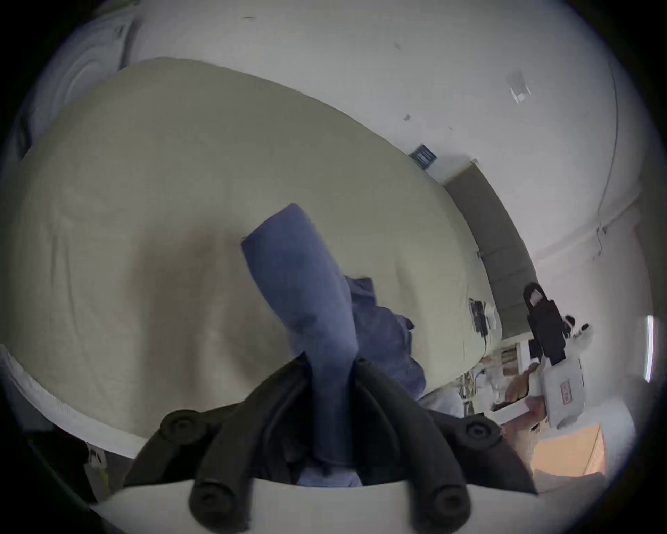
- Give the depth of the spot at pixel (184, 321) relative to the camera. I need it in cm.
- It's 17.8 cm away.
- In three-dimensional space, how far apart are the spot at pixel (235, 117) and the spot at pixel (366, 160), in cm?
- That's roughly 43.7 cm.
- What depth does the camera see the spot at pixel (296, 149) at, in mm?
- Depth: 411 mm.
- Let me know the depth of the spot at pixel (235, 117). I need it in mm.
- It's 346 mm away.
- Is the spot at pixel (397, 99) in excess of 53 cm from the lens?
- Yes.
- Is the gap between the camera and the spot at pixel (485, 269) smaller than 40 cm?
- No.
